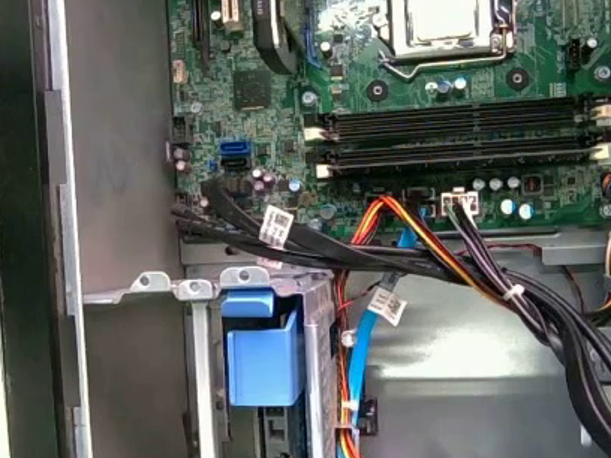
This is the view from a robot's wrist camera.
am i right that the point at x=111, y=105 is further from camera than the point at x=268, y=145 no
what is distance of the point at x=435, y=220 to the camera
Measure in cm. No need to be exact. 32cm
Taking the point at x=60, y=264 as the reference, how far behind it is the point at x=490, y=21 in depth in cm? No need to be exact. 12cm
